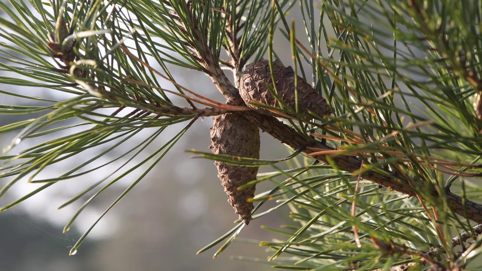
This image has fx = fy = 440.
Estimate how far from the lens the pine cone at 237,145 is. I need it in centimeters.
About 20.3 centimeters.
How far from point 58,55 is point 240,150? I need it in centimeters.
About 8.7 centimeters.
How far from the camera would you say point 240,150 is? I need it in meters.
About 0.203 meters.
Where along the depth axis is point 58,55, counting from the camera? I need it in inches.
About 6.8 inches.
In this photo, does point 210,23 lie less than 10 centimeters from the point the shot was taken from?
No.
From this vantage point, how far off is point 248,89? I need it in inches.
About 7.4 inches.
